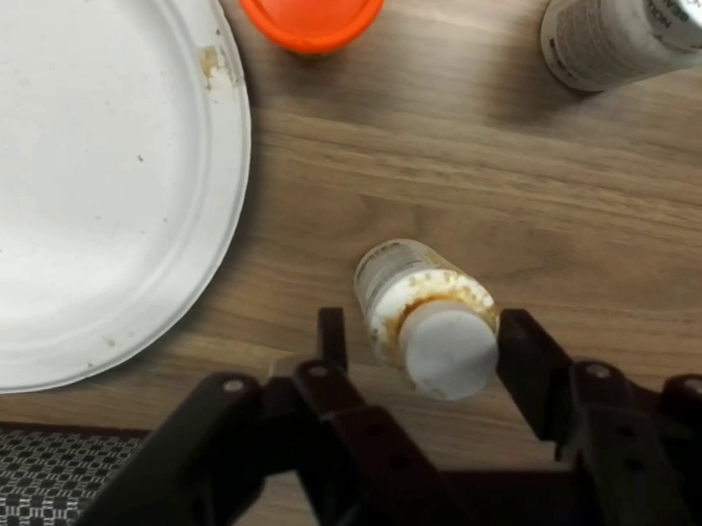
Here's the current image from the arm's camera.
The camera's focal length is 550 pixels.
the small pill bottle near <392, 274> camera range ... 7.2 inches
the point at <64, 177> observed depth ... 9.2 inches
range to the point at <608, 376> ... 4.9 inches
depth of the point at <545, 40> ... 8.9 inches
the point at <329, 130> camera range ... 9.3 inches
the point at <77, 442> depth from viewpoint ... 9.2 inches
the point at <178, 318> depth value ... 9.0 inches
the point at <23, 352> camera distance ... 9.1 inches
